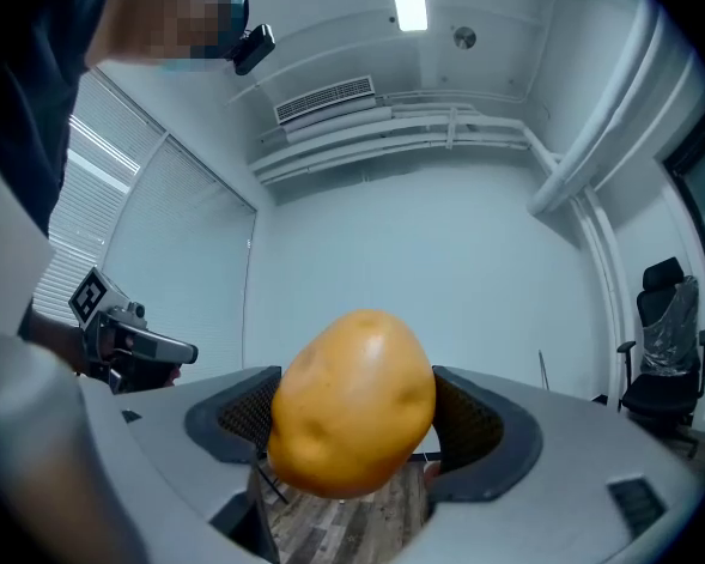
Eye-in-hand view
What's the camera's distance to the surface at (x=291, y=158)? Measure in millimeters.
~1702 millimeters

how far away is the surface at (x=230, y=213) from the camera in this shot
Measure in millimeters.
~1428 millimeters

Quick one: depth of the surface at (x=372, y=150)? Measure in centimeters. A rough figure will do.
~160 centimeters

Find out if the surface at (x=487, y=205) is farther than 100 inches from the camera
no

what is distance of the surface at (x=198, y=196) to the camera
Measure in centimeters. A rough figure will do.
~109 centimeters

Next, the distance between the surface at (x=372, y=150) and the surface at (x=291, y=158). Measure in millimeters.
~886 millimeters

